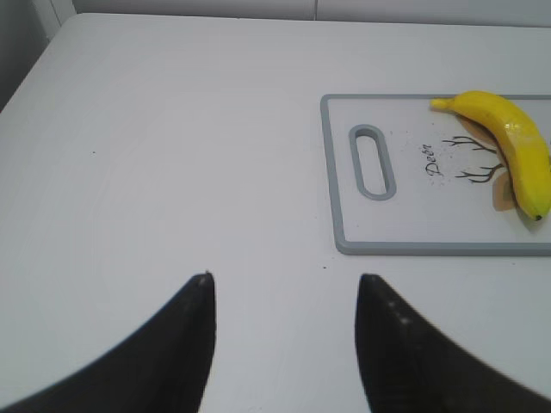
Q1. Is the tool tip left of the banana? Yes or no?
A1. yes

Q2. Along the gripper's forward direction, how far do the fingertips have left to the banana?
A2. 32 centimeters

